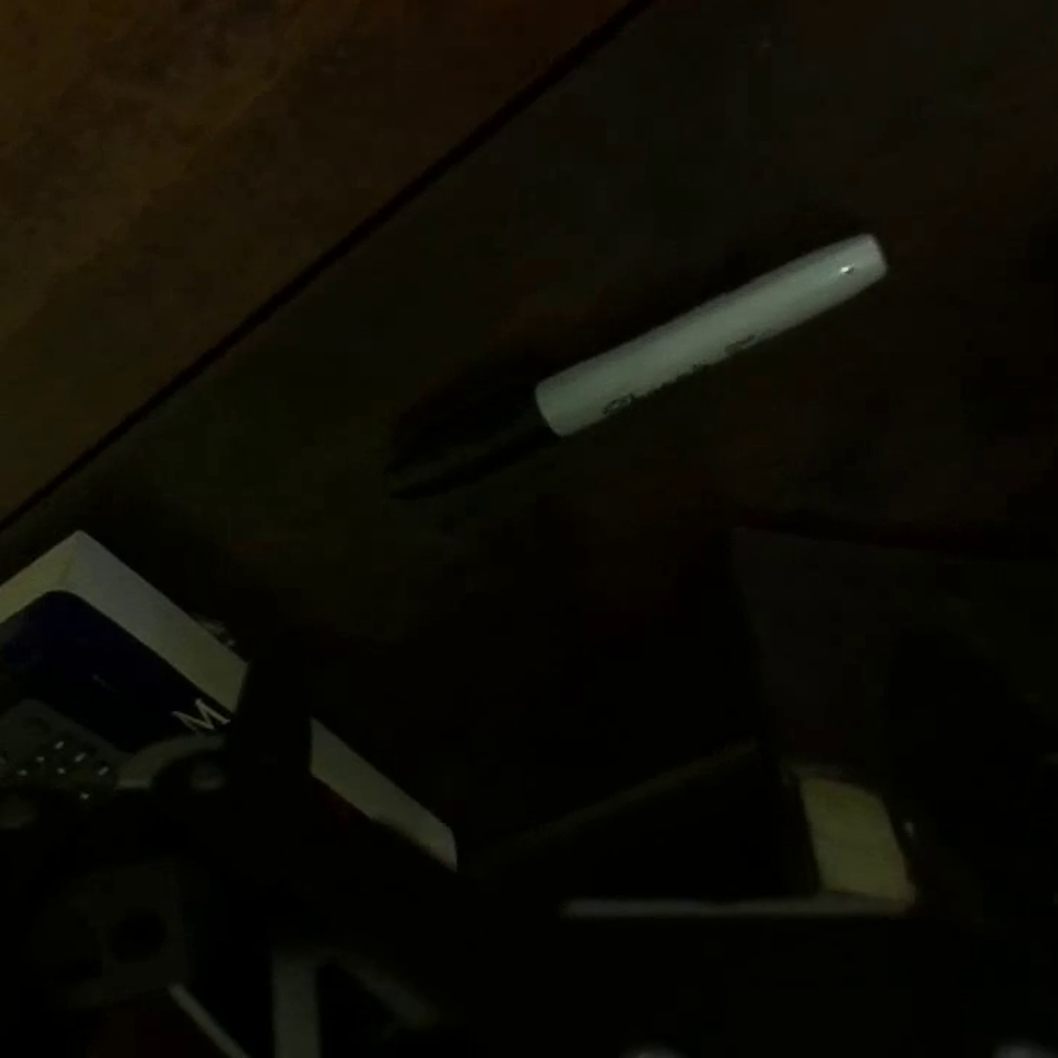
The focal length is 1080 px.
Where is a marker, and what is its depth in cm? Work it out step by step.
Location: (816, 281)
Endpoints: (395, 481), (880, 255)
Size in the image = sqrt((880 - 395)^2 + (481 - 255)^2) = 535 px
Real size ≈ 13.4 cm
Distance from the camera = focal length * real size / size in the image = 1080 * 13.4 / 535 = 27.1 cm
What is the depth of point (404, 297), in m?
0.284
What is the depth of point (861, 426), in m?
0.296
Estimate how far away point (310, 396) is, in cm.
30.8
